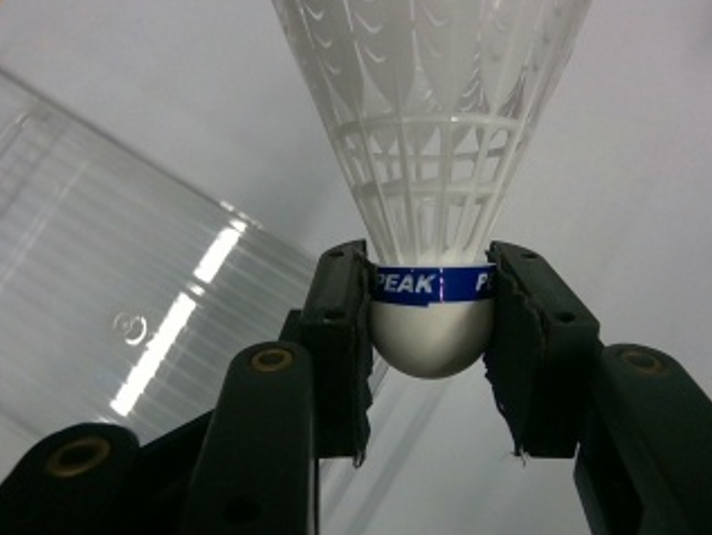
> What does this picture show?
A dark two-fingered gripper holds a white shuttlecock with a blue band by its rounded base, with a clear plastic object in the background.
> What distance separates the surface at x=104, y=336 from the point near x=75, y=277 in centimeters? Round it. Write numbers in words.
Four centimetres.
> how far is the surface at x=634, y=135 from the surface at x=61, y=374 in real life
Use centimeters. Round it. Write numbers in words.
Thirty-five centimetres.
> If I'm looking through this camera, how far away is the point near x=75, y=277 in centimeters? Round it. Write numbers in words.
Twenty-eight centimetres.
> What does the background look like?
It is a plain, pale grey or white surface.
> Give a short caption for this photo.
Gripper holding a white shuttlecock
